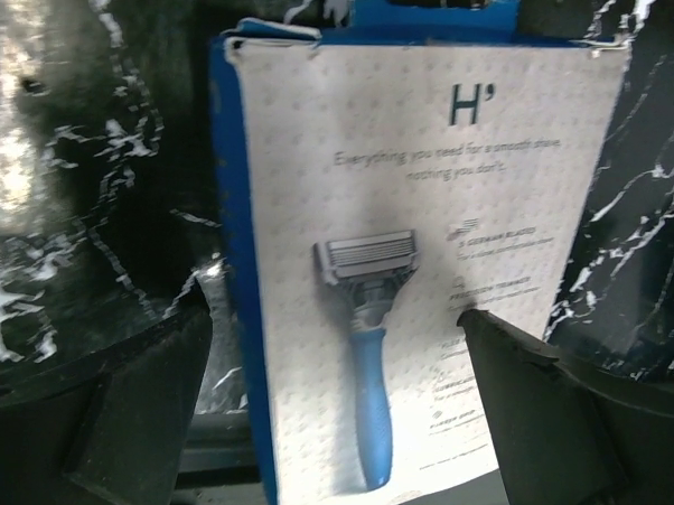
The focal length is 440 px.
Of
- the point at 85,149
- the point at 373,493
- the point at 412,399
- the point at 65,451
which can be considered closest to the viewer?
the point at 65,451

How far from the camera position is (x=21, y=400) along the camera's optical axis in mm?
66

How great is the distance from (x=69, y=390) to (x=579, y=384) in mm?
92

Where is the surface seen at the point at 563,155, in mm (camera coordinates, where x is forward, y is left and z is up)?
(130, -69, 29)

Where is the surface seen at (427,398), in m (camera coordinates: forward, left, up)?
(0.158, -0.033, -0.053)

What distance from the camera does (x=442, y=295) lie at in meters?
0.137

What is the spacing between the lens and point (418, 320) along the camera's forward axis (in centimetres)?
13.8

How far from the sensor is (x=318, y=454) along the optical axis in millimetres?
153

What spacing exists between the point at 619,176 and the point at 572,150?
0.085 m

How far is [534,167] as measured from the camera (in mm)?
128

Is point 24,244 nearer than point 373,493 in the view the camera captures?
Yes

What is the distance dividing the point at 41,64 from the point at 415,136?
0.092 metres

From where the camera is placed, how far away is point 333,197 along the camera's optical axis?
0.109 m

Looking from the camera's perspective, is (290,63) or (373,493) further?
(373,493)

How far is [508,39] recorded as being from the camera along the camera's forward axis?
4.64 inches

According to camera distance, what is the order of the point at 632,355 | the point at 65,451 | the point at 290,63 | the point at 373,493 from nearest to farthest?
the point at 65,451 < the point at 290,63 < the point at 373,493 < the point at 632,355

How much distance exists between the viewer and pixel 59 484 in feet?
0.224

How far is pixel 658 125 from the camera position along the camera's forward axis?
0.188m

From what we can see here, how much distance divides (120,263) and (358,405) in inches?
3.51

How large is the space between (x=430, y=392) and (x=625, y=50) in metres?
0.123

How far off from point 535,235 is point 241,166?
0.097 metres

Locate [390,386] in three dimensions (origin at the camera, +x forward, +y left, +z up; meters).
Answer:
(0.147, -0.018, -0.046)
